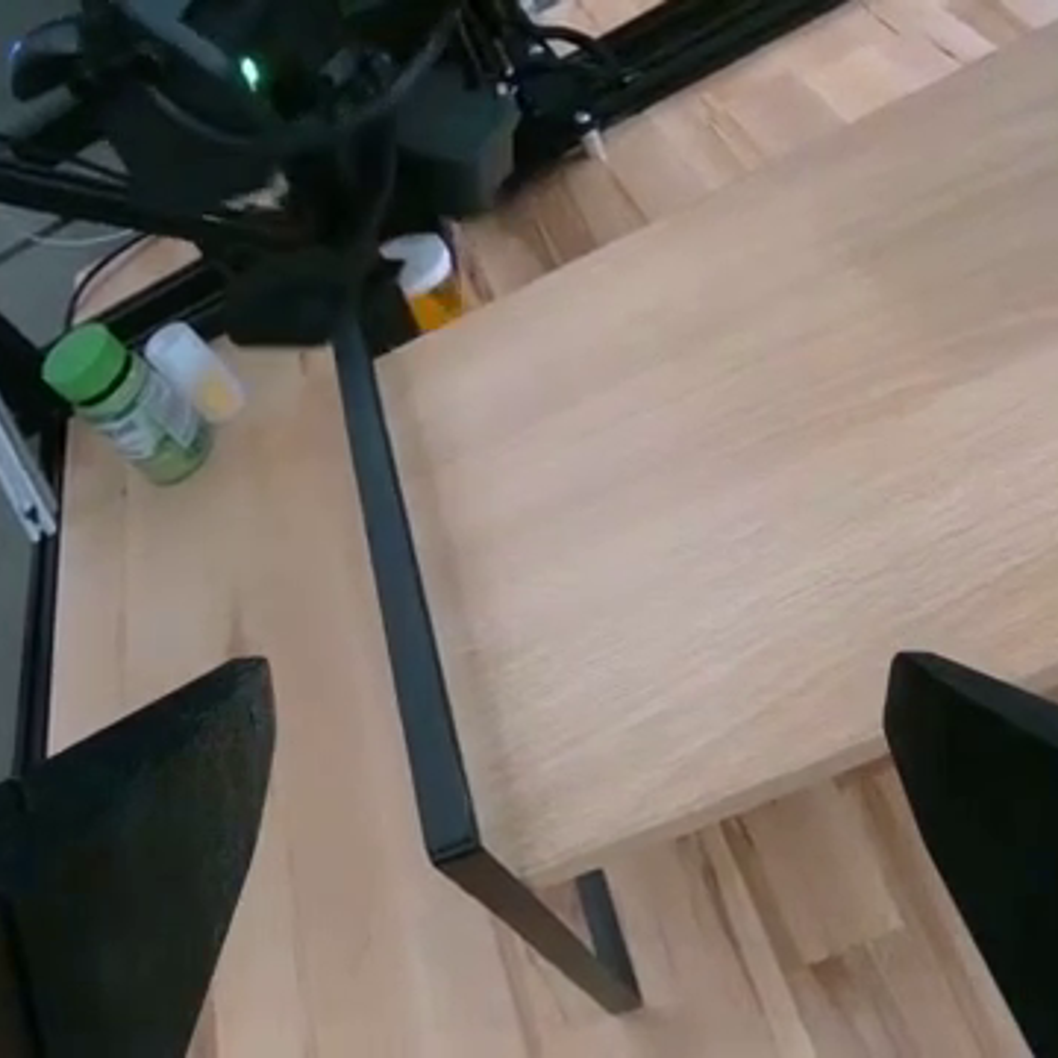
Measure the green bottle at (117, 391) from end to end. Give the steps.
True size ≈ 10.5 cm
Edges: (60, 338), (198, 466)
Size in the image = √((198 − 60)² + (466 − 338)²) = 188 px
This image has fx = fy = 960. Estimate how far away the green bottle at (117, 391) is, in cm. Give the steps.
Depth = focal length × true size / size in the image = 960 × 10.5 / 188 = 53.6 cm
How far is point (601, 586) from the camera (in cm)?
25.4
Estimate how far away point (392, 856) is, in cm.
39.5
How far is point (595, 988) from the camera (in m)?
0.290
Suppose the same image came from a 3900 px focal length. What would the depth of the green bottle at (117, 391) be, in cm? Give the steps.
Depth = focal length × true size / size in the image = 3900 × 10.5 / 188 = 217.8 cm
